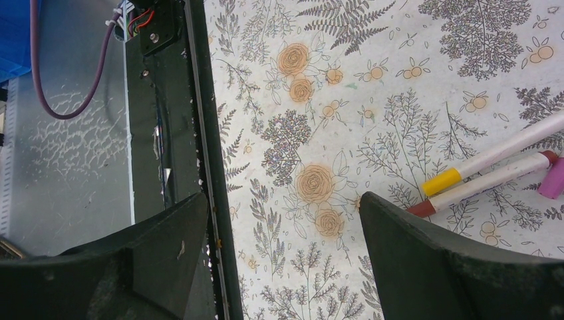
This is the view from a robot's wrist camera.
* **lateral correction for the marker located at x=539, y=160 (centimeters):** right: 19.2
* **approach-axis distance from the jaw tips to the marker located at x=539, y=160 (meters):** 0.057
